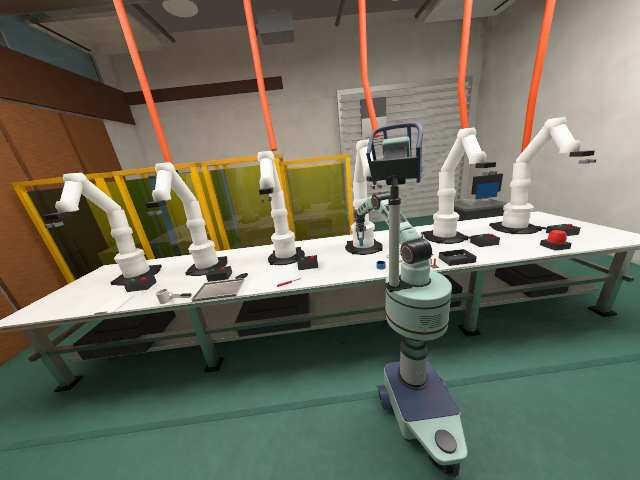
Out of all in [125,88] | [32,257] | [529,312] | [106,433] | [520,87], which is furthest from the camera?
[125,88]

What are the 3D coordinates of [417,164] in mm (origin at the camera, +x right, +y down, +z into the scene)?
(409, -317, 940)

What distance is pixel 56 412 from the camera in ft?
5.91

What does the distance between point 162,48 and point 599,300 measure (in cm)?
697.8

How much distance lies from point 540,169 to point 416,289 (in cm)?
445.8

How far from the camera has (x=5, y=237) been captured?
2.51m

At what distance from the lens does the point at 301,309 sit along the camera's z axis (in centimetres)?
202.7

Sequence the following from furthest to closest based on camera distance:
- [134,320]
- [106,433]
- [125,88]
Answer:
[125,88]
[134,320]
[106,433]

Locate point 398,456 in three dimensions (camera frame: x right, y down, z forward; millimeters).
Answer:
(460, 1269, 1313)

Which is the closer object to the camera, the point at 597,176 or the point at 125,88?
the point at 597,176

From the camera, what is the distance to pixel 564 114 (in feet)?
11.14

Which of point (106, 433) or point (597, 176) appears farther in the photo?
point (597, 176)

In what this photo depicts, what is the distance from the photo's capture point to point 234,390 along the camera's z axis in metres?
1.81

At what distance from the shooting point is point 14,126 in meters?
2.71

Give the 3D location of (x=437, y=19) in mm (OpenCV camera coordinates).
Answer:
(2120, -3979, 4044)

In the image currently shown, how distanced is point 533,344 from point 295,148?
496.0 centimetres

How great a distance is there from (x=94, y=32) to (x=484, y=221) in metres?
6.06

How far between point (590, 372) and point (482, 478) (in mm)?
1244

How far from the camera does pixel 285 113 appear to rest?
4.84 metres

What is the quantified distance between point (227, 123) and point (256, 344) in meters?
4.61

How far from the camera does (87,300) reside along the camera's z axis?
189.1 centimetres

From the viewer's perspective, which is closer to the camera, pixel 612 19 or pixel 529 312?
pixel 529 312

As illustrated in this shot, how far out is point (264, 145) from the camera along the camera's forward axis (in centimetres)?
503.0
